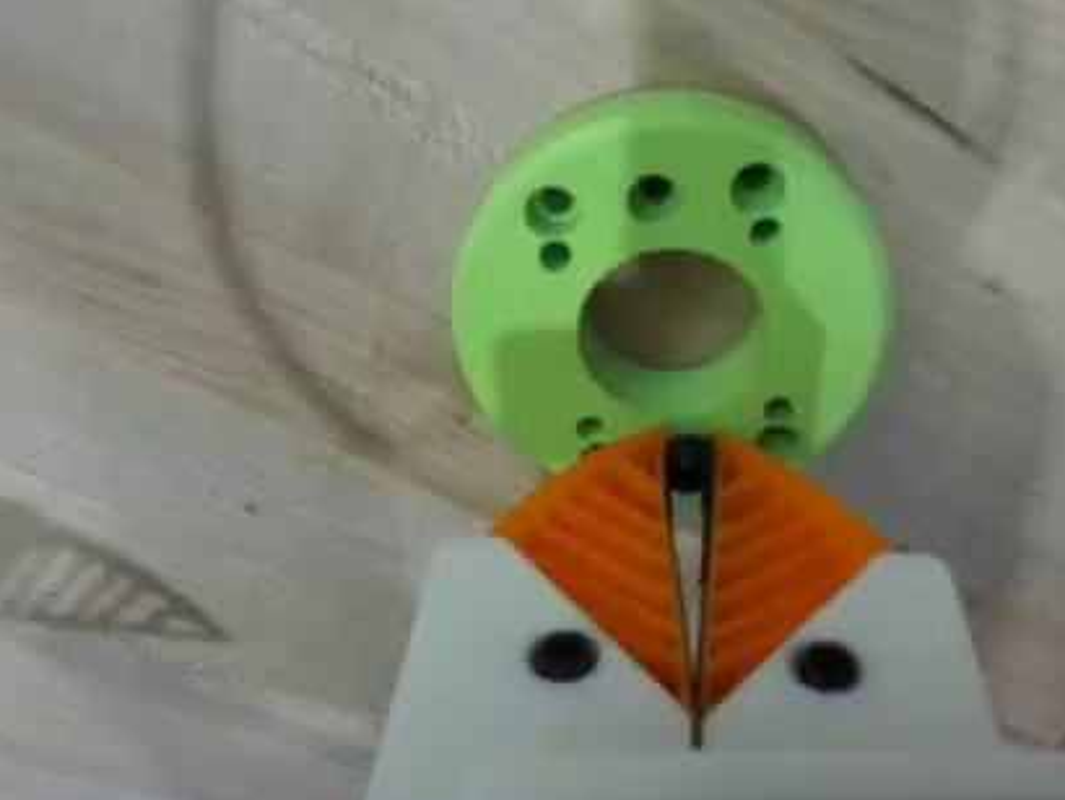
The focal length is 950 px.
the green disc breadth:
0.08 m
the green disc-the small dark screw @ (564, 653) closer to camera:
The small dark screw
d(the green disc @ (668, 172), the small dark screw @ (564, 653)):
0.09 m
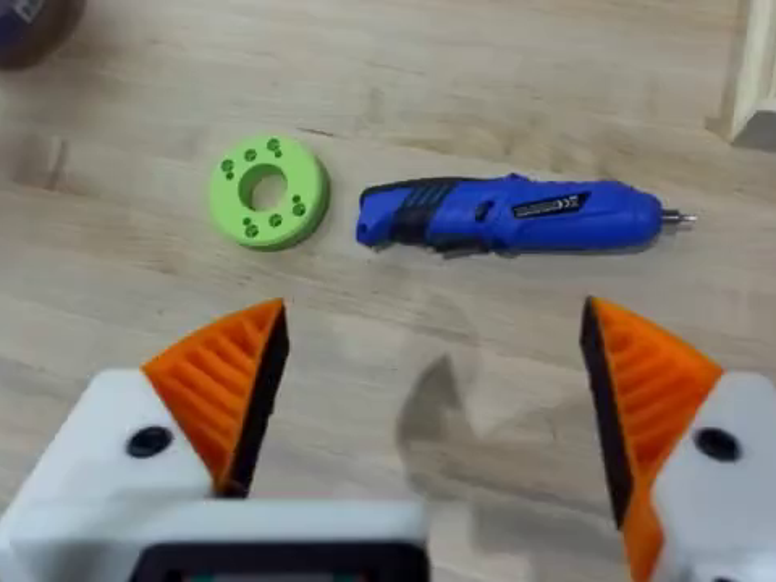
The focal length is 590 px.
the blue screwdriver breadth:
0.05 m
d(the green disc @ (269, 228), the blue screwdriver @ (451, 215)):
0.14 m
